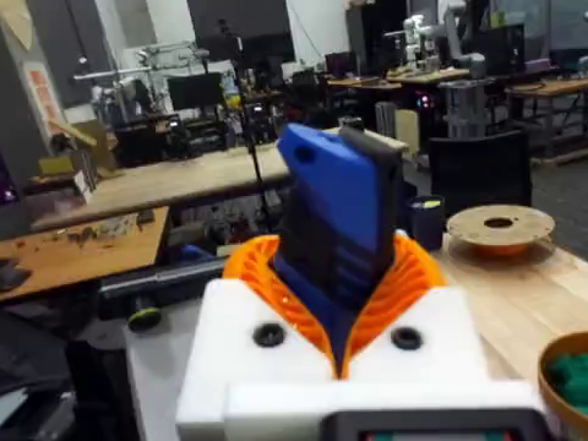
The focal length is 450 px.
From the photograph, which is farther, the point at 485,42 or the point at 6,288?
the point at 485,42

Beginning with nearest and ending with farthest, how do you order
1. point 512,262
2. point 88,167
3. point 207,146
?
point 512,262 → point 88,167 → point 207,146

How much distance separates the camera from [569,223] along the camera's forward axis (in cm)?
274.5

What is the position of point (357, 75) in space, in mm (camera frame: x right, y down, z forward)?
(796, -1831, 5572)

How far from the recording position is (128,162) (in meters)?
3.817

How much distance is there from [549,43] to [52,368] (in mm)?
5680

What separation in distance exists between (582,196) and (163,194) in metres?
2.859

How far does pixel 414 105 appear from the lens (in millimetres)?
4376

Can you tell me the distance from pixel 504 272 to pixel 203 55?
5.069 meters

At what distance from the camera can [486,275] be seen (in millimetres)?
798

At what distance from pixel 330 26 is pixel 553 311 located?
18.955 ft

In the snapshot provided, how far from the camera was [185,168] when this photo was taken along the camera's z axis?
2.885 m

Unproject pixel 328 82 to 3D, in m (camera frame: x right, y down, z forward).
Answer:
(0.427, -1.678, 5.406)

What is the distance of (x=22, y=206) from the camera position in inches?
96.24

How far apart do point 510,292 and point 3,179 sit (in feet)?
6.073

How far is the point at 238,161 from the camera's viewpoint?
286.3 cm

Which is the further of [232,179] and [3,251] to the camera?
[232,179]

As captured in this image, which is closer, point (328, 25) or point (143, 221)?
point (143, 221)

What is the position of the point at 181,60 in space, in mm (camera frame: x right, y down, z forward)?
(-1290, -1855, 5268)

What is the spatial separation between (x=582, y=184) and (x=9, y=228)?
3.785 m

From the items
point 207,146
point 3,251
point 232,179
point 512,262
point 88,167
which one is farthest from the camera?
point 207,146

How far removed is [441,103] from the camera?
410.6cm

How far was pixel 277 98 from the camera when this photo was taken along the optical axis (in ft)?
16.734
